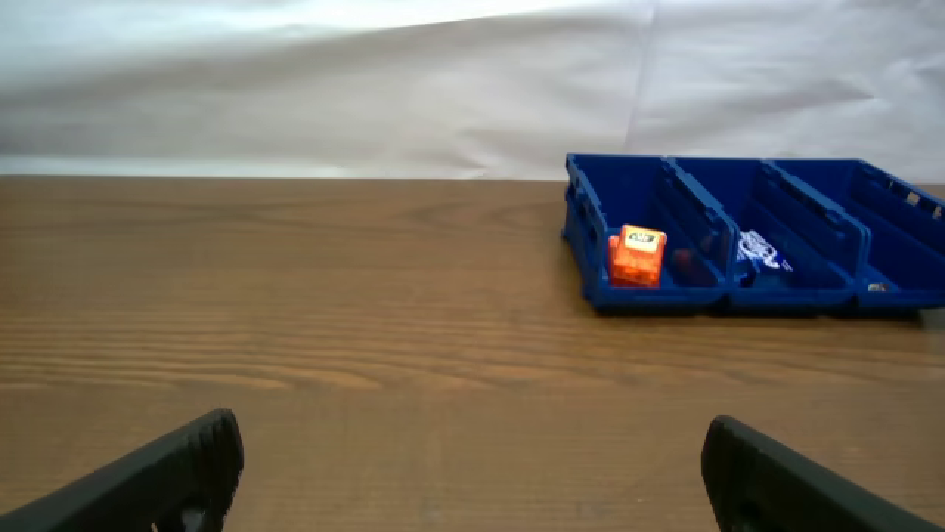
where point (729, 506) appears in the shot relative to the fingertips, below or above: below
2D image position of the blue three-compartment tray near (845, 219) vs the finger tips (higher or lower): higher
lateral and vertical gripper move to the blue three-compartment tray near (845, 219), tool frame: 27 cm to the right, then 6 cm down
